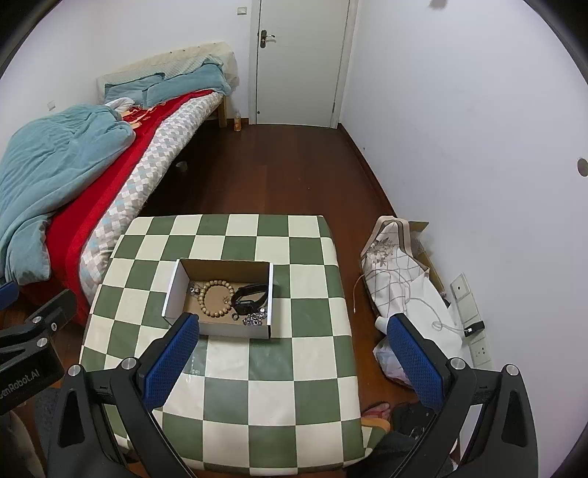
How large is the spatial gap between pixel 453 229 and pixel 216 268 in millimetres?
861

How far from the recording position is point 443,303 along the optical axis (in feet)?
2.296

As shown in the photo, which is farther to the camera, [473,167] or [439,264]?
[439,264]

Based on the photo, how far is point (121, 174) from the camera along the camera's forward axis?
0.618 metres

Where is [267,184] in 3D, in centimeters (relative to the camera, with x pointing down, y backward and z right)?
(-42.0, -141.7, -16.3)

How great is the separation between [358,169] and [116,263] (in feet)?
5.542

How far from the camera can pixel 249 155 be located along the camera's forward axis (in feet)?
5.449

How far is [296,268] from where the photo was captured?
48.8 centimetres

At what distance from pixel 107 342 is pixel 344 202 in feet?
4.434

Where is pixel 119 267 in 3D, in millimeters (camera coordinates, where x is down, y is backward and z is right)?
(42, -440, -427)

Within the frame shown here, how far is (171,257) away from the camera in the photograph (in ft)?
1.557

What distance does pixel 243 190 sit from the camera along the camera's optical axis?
1.361 meters

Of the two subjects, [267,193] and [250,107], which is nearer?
[267,193]

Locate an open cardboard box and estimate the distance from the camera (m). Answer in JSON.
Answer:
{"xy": [173, 291], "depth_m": 0.359}

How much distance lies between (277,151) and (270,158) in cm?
14.4

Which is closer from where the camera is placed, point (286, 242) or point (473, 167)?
point (286, 242)

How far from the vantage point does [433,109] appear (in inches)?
29.08

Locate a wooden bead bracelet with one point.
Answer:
(216, 297)

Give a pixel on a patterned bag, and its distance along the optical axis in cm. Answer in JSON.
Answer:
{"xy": [395, 279], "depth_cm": 77.6}

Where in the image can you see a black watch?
(250, 296)

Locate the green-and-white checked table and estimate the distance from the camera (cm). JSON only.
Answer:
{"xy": [294, 360], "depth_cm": 36.3}

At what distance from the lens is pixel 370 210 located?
4.430ft
